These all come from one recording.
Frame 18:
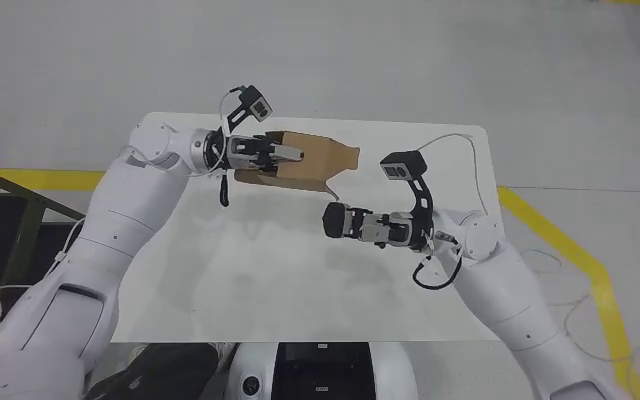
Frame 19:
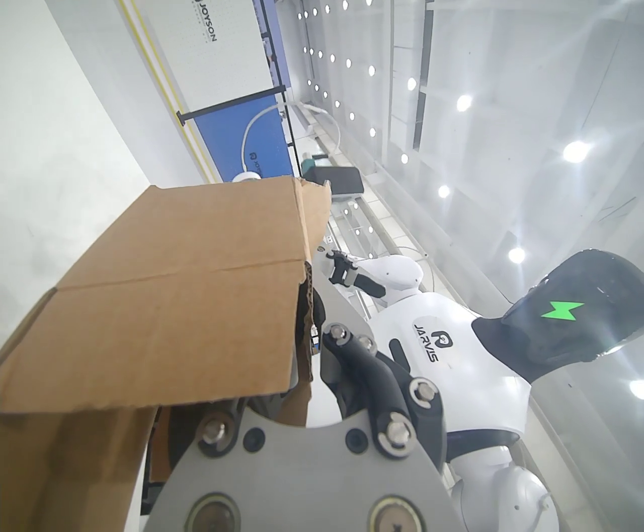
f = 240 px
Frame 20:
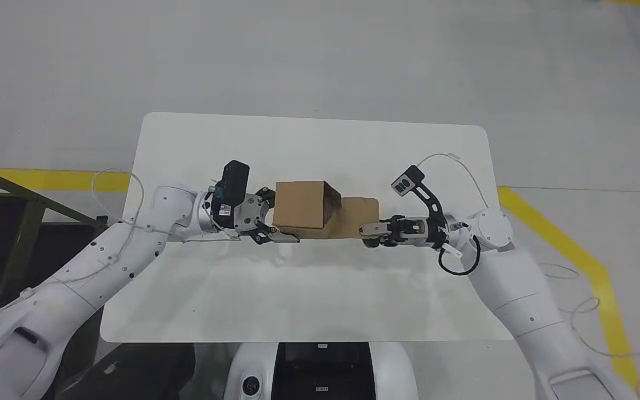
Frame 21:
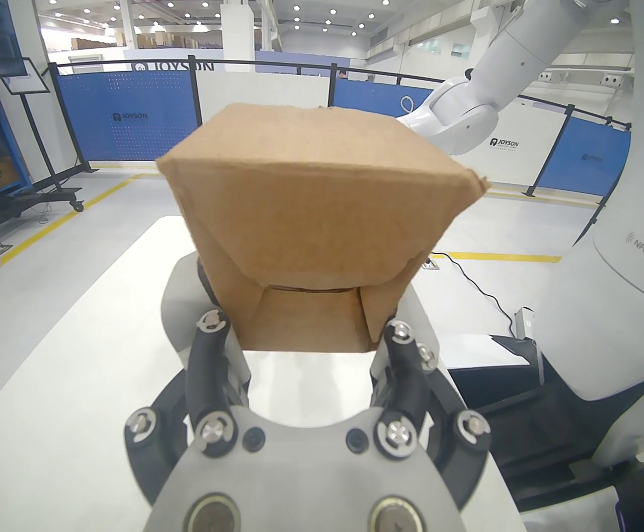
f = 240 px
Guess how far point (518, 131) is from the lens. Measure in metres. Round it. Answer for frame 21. 2.8
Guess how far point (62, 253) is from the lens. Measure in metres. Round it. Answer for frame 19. 0.3
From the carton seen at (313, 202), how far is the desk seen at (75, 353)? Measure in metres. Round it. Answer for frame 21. 0.4
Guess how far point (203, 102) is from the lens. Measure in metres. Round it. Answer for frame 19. 2.5
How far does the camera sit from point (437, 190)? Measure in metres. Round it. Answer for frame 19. 5.0
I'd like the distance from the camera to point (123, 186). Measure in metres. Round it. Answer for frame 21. 2.5
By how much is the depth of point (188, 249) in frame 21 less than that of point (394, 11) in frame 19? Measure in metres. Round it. 3.5
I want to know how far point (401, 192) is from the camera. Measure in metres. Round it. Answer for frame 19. 5.9
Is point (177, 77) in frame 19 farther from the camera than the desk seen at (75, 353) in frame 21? Yes
